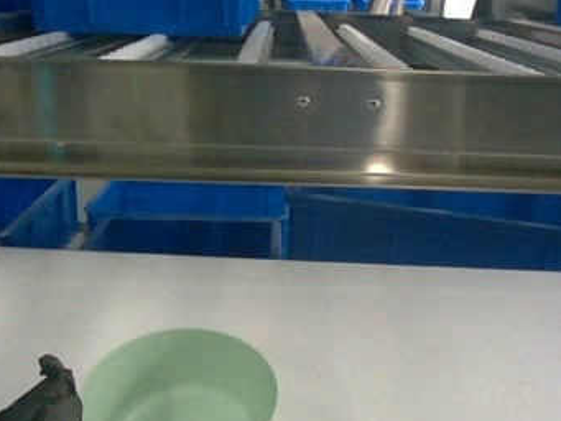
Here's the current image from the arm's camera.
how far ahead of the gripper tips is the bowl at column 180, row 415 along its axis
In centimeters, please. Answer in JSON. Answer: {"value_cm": 24.8}
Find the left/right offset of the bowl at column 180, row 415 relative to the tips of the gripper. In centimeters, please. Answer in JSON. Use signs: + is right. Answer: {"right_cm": -9.1}
